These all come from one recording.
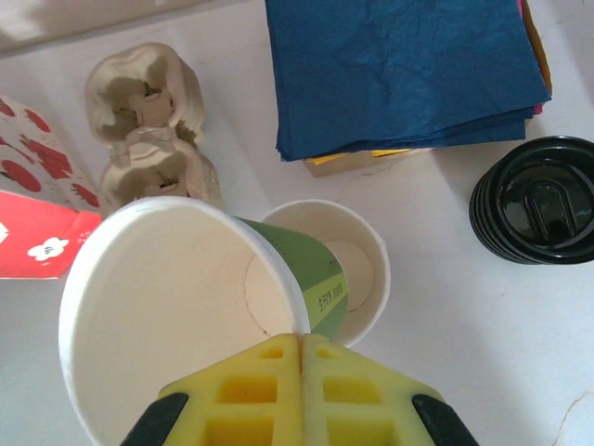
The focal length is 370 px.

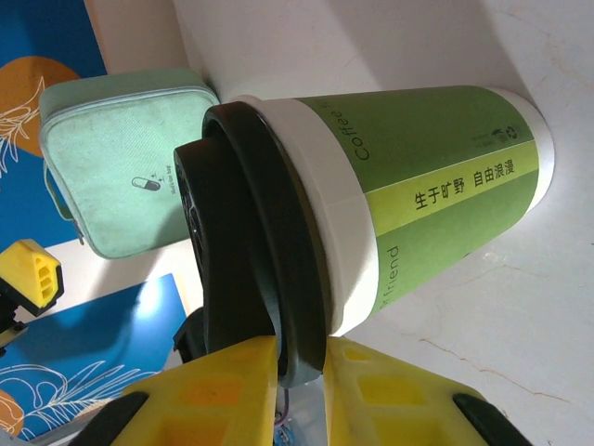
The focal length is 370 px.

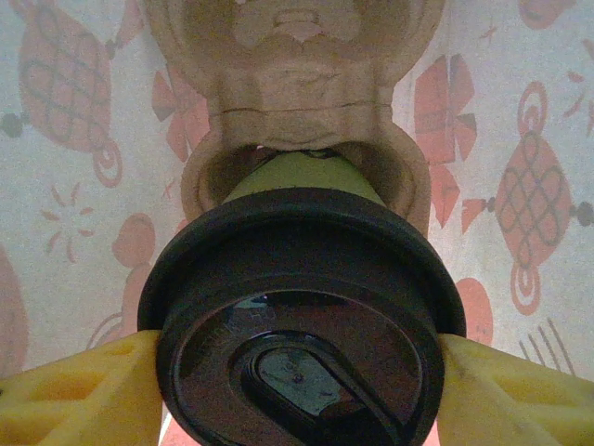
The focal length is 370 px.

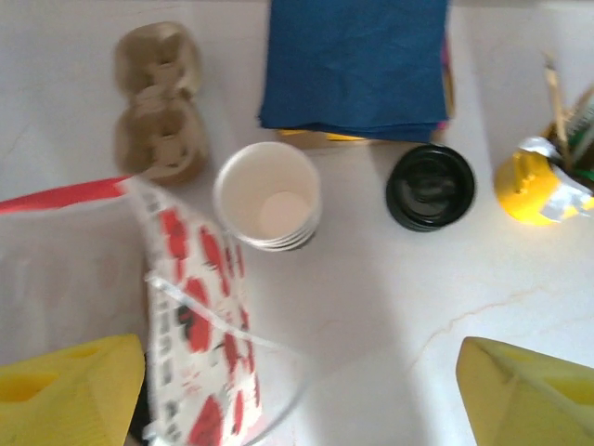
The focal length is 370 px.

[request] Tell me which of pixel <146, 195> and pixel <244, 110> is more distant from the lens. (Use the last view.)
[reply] pixel <244, 110>
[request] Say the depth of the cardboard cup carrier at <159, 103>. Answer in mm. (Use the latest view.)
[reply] 444
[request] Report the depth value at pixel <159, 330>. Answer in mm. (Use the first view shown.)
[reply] 147
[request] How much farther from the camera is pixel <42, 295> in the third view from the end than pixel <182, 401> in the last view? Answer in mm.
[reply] 96
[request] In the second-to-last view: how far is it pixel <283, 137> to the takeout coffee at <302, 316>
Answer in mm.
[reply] 84
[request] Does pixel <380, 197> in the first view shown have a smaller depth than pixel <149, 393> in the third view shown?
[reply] no
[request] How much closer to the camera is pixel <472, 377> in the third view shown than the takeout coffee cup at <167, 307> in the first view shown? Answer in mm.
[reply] 80
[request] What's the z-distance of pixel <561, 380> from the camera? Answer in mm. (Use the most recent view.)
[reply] 71
